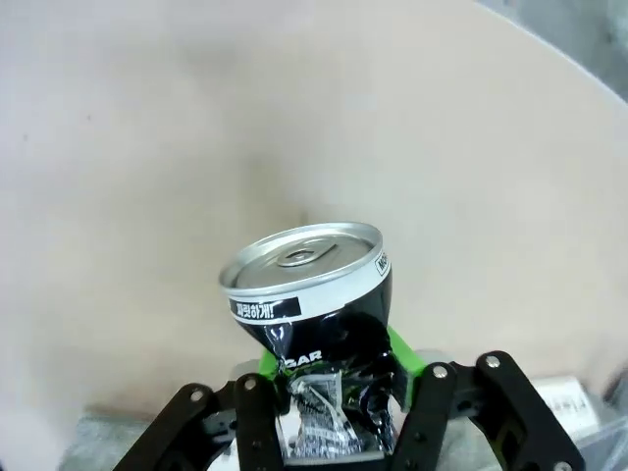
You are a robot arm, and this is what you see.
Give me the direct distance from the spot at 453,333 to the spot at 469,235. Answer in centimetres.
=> 8.4 centimetres
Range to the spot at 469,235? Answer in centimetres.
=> 24.2 centimetres
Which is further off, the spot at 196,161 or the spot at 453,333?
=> The spot at 453,333
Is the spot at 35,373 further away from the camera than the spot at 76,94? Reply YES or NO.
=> YES
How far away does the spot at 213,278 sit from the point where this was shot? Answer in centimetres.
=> 21.8 centimetres
